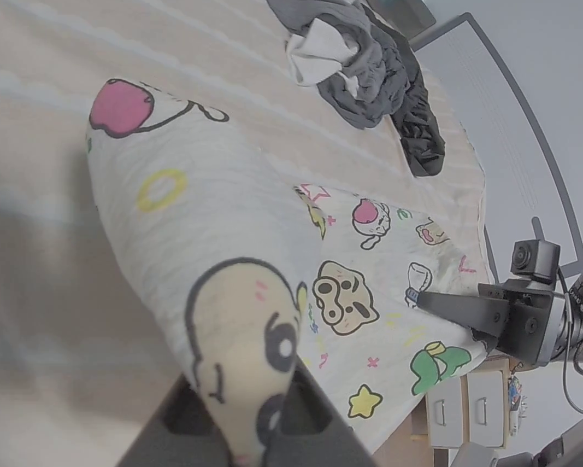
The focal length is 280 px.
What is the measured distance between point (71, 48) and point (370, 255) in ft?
0.876

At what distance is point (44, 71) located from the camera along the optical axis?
125mm

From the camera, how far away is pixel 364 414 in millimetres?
180

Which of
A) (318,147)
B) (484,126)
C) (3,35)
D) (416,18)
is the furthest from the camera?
(416,18)

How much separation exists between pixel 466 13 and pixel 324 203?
1.928 metres

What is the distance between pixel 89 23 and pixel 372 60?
0.437 metres

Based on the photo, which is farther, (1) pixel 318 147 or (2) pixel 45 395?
(1) pixel 318 147

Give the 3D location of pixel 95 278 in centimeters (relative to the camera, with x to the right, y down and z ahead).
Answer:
(-10.7, 2.9, 13.7)

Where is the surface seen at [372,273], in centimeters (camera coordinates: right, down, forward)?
(5.4, 2.7, 19.2)

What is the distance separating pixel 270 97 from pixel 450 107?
1.159 meters

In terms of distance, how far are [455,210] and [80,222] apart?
99.6 cm

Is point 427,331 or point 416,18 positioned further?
point 416,18

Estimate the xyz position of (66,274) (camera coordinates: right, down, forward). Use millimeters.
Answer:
(-119, 28, 125)

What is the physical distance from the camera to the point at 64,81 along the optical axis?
0.136 meters

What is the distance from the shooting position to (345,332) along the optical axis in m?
0.171

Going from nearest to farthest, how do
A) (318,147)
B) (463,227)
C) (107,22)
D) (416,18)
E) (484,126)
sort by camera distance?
(107,22) → (318,147) → (463,227) → (484,126) → (416,18)

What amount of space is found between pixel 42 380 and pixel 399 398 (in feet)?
0.658

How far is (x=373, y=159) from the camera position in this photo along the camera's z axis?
479 mm

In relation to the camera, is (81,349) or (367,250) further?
(367,250)

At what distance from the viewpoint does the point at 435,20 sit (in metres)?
1.369

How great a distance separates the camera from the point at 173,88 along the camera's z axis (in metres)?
0.205

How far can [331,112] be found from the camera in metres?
0.416

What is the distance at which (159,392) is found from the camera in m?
0.149
